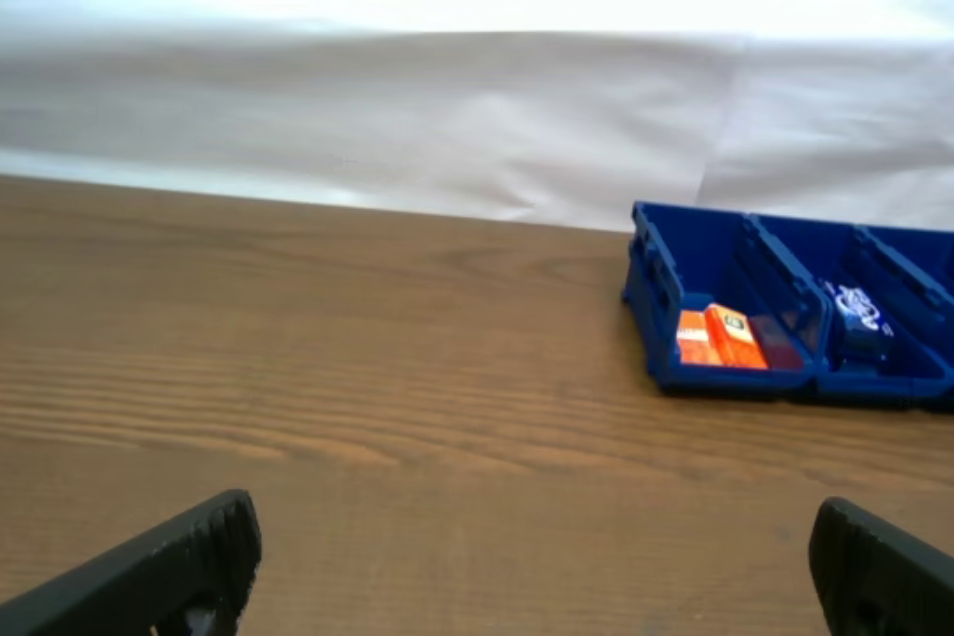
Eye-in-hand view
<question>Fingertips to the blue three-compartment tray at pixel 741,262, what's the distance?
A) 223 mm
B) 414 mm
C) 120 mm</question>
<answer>B) 414 mm</answer>
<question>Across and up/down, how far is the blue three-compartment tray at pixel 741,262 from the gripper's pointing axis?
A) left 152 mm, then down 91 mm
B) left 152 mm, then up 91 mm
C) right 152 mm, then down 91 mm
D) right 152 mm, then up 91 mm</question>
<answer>C) right 152 mm, then down 91 mm</answer>
